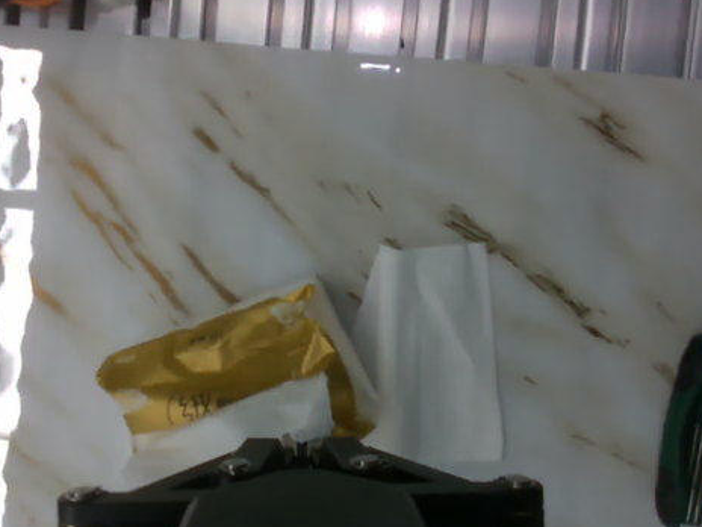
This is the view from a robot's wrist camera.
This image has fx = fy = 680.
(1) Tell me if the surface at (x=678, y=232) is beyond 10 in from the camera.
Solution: Yes
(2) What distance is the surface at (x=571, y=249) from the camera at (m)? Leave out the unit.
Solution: 0.406
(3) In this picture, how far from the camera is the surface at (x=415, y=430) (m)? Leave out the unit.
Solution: 0.405
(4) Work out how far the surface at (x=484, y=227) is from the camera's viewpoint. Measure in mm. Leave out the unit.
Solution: 405
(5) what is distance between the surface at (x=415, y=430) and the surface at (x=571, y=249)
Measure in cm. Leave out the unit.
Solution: 14.0
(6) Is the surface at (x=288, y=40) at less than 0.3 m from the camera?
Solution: No
